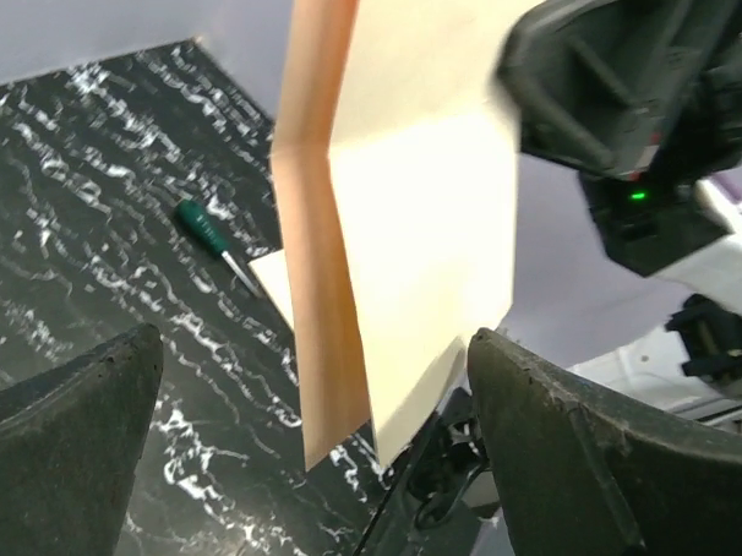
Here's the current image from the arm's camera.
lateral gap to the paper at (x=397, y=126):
right 1.9 centimeters
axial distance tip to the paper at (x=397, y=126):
1.7 centimeters
